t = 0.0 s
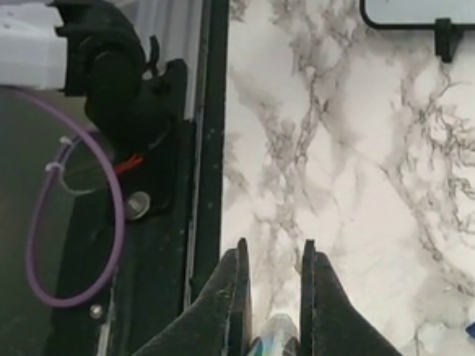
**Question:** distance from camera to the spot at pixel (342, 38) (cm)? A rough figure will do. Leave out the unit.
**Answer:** 61

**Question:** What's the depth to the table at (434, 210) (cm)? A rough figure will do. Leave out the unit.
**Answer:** 46

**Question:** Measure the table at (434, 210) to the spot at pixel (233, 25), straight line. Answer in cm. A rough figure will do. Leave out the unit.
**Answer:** 35

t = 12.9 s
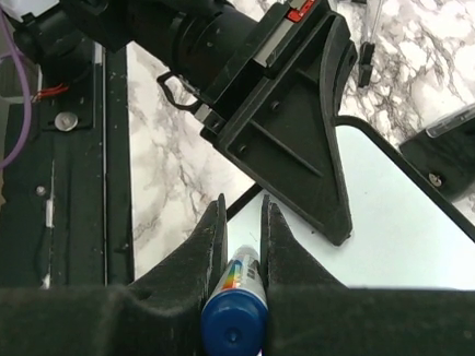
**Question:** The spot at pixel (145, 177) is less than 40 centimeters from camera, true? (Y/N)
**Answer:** N

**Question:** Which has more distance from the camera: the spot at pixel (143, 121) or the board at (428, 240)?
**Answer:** spot at pixel (143, 121)

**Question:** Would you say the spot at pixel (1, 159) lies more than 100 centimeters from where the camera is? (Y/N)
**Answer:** N

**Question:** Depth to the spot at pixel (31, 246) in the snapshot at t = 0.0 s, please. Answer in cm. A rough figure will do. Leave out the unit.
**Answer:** 63

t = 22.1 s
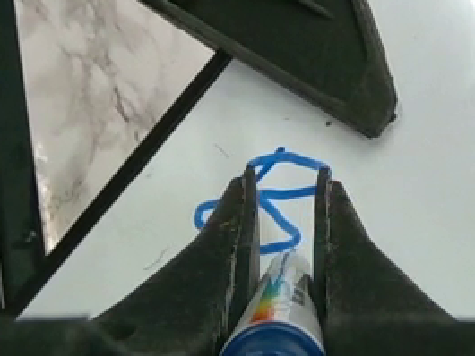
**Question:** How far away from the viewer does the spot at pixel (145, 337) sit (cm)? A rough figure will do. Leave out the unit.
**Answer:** 7

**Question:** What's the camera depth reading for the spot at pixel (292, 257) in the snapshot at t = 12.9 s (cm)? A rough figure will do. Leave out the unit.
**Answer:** 9

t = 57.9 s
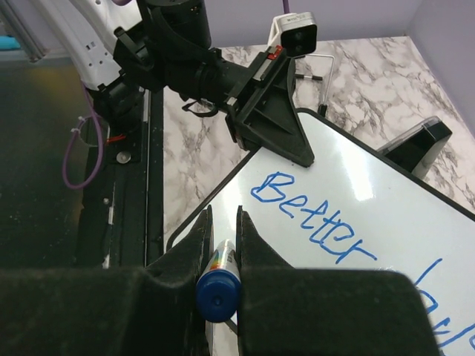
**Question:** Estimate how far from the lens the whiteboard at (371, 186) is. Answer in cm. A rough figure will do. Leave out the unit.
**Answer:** 26

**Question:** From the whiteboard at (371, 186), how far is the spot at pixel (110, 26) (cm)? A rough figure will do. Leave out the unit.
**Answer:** 34

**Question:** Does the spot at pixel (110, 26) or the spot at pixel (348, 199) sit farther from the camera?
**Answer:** spot at pixel (110, 26)

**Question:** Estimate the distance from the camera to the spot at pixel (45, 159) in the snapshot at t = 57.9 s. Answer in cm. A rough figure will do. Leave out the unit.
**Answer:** 62

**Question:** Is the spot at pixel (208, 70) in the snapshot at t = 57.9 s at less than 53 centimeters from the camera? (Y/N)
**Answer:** Y

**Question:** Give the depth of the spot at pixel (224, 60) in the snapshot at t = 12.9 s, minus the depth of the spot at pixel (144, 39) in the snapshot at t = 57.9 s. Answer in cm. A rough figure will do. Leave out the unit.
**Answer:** -8

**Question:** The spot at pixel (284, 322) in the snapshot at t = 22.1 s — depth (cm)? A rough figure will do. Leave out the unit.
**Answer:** 7

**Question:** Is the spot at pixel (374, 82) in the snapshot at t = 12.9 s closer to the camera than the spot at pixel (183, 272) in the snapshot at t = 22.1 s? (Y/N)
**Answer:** N

